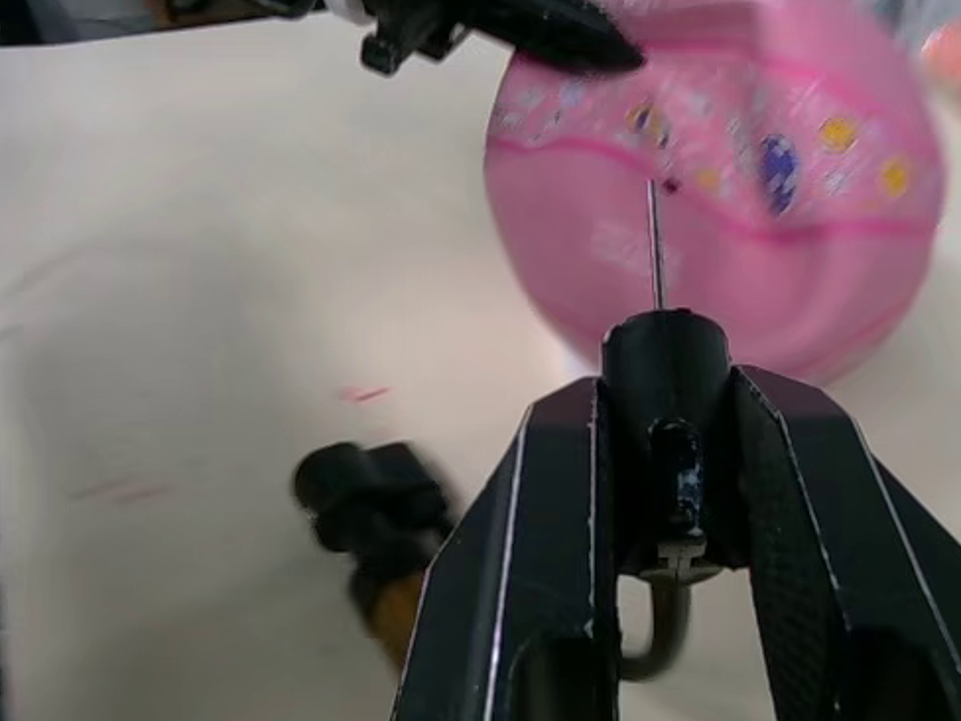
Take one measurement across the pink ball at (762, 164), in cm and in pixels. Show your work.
True size: about 16.4 cm
Opposite edges: (488, 142), (944, 179)
Size in the image = sqrt((944 - 488)^2 + (179 - 142)^2) = 457 px
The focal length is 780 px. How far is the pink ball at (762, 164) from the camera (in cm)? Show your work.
Distance from the camera = focal length * true size / size in the image = 780 * 16.4 / 457 = 28.0 cm
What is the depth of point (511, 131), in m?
0.30
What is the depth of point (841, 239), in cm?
24.8
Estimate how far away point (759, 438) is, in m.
0.08
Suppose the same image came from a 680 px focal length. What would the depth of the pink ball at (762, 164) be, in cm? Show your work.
Distance from the camera = focal length * true size / size in the image = 680 * 16.4 / 457 = 24.4 cm
